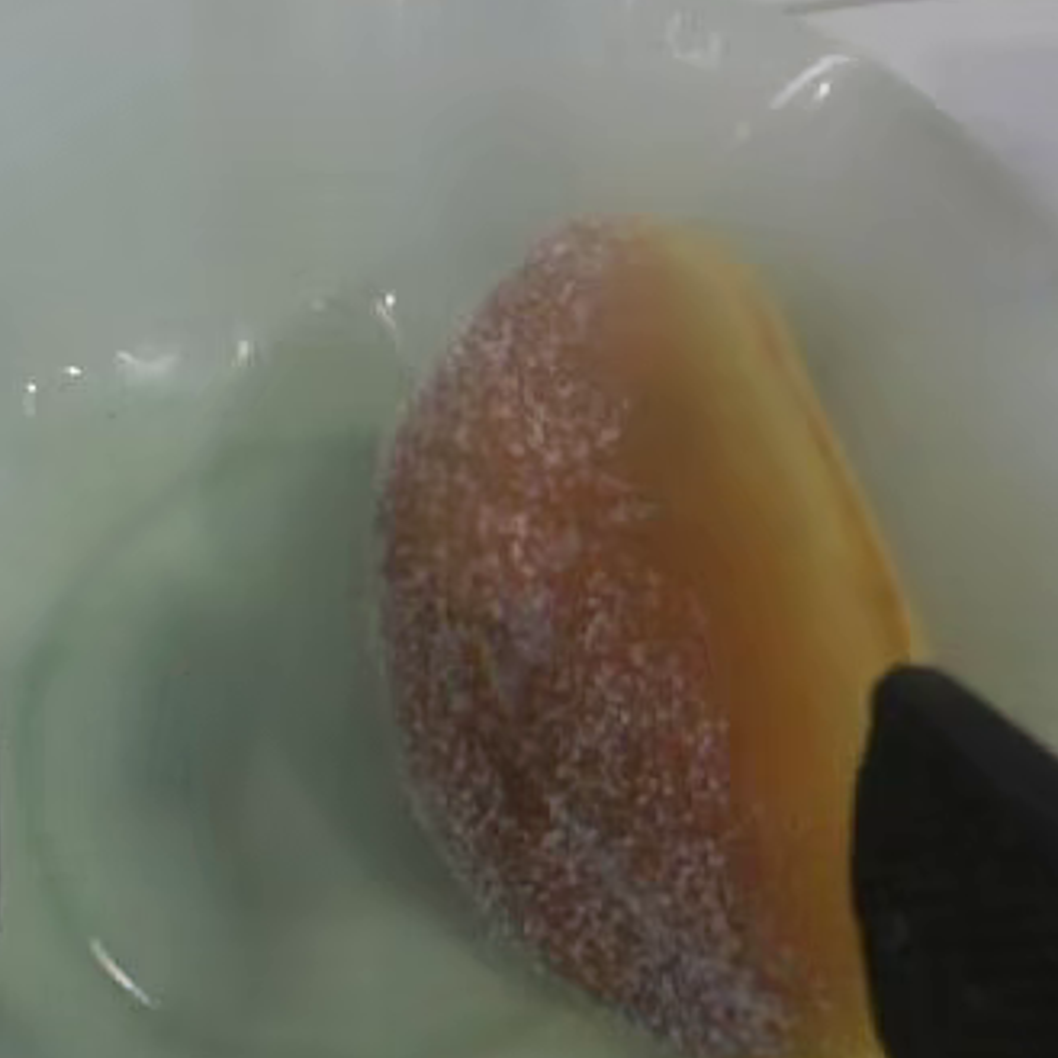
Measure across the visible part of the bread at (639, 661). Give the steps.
Actual size ≈ 9.6 cm
Edges: (608, 1004), (680, 232)
Size in the image = sqrt((680 - 608)^2 + (1004 - 232)^2) = 775 px
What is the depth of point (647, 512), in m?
0.176
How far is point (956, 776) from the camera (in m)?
0.100
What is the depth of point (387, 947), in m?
0.208
